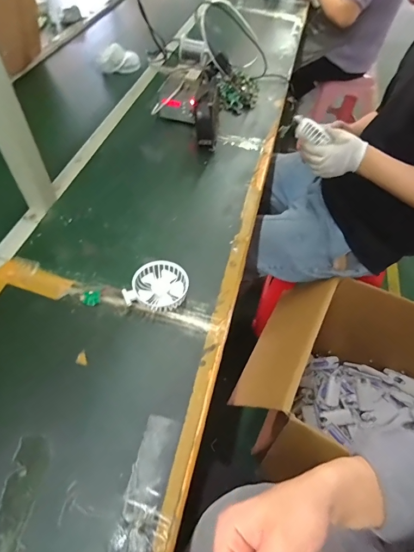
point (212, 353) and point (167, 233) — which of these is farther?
point (167, 233)

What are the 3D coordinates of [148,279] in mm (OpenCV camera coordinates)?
(-98, 6, 568)

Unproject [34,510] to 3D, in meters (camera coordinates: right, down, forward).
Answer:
(-0.201, 0.273, 0.397)

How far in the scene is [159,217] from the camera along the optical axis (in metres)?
0.692

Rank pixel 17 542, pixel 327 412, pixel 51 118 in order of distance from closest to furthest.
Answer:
pixel 17 542
pixel 327 412
pixel 51 118

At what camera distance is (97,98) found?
4.080ft

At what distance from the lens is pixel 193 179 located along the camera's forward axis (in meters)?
0.771

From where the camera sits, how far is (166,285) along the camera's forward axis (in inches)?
22.27

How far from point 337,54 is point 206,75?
1.144m

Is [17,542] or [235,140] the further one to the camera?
[235,140]

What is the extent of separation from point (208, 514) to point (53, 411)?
28.1 cm

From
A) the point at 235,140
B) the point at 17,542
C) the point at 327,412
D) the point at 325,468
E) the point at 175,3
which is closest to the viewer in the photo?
the point at 325,468

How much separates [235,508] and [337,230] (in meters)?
0.684

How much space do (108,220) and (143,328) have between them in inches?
10.21

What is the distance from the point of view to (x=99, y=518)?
39.6 cm

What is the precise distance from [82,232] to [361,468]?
0.569m

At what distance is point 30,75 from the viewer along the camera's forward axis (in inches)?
41.12

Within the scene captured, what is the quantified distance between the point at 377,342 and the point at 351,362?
4.74 inches

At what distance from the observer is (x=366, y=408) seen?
0.992 meters

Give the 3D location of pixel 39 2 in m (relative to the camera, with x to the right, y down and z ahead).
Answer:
(-0.665, -1.089, 1.337)

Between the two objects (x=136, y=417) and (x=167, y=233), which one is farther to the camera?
(x=167, y=233)

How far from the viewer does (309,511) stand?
26.1cm

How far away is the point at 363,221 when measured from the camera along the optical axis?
0.866 m
